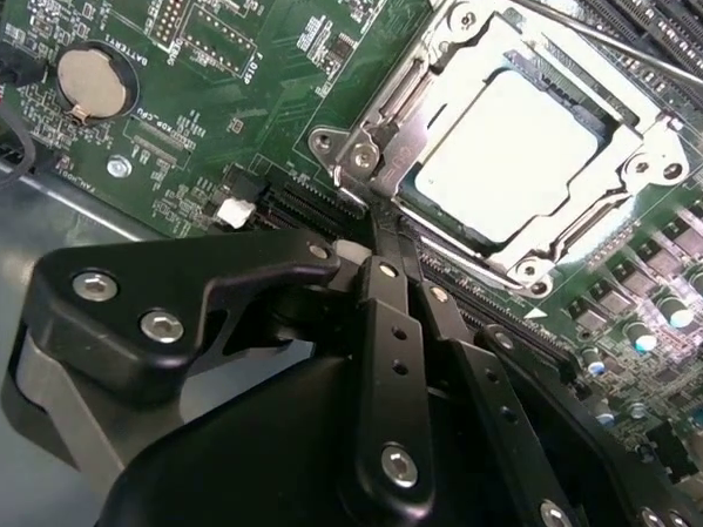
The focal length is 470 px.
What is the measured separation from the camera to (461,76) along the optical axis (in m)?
0.127

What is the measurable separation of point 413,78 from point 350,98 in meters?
0.020

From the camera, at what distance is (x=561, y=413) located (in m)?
0.098

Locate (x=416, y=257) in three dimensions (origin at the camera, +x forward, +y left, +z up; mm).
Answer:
(139, -19, 2)

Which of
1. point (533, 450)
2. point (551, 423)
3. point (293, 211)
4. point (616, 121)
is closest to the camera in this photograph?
point (533, 450)

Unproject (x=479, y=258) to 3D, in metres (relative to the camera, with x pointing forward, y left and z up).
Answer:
(0.160, -0.044, 0.002)

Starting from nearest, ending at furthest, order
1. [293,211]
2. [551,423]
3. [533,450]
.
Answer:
[533,450], [551,423], [293,211]

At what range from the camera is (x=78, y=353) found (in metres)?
0.066

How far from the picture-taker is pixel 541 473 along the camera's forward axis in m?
0.073

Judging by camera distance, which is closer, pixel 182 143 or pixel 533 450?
pixel 533 450

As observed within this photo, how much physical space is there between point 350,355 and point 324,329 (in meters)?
0.024

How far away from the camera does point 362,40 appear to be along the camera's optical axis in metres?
0.130

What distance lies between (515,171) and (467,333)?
56 mm

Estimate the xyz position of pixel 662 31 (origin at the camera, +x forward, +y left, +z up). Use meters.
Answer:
(0.121, -0.082, 0.061)

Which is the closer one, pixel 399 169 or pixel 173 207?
pixel 399 169

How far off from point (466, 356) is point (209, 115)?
106 millimetres

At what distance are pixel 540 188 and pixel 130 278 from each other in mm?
119

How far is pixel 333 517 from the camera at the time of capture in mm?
59

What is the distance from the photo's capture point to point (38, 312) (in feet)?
0.218

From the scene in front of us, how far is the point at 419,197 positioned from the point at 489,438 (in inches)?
3.55

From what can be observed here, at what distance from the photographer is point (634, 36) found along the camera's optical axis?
0.402 feet

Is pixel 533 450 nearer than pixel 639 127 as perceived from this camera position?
Yes

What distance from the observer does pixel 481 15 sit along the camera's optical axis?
12.0 cm
